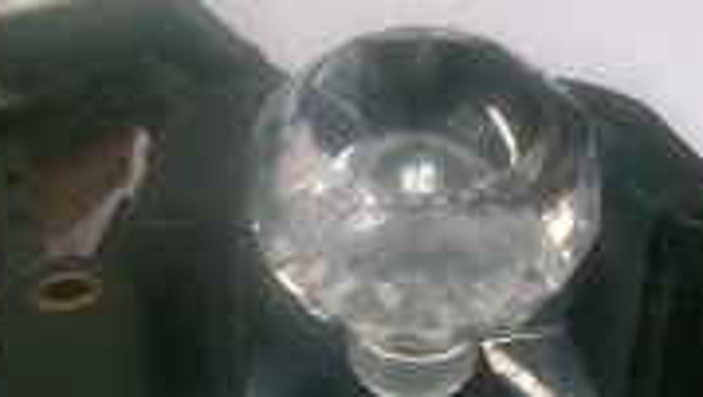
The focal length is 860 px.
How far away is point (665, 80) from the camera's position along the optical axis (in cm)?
40.0

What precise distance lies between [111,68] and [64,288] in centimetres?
15.8

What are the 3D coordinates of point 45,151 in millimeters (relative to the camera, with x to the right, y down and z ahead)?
(-80, -13, 221)

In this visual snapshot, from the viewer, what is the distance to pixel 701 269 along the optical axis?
76 millimetres

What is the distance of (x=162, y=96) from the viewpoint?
0.735 feet

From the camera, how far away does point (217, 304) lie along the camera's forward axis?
7.7 centimetres

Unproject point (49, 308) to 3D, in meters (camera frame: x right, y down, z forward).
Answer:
(-0.024, 0.009, 0.069)

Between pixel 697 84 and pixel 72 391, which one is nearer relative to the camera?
pixel 72 391

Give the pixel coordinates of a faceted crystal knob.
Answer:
(418, 170)

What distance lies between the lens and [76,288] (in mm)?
72

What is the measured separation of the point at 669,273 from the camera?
7.6cm

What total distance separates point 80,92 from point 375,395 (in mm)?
153

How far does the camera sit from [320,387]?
9.4 centimetres

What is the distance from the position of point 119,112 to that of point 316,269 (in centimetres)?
16.9

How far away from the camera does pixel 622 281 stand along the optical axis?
8.4 centimetres

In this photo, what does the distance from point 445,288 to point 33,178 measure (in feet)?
0.537
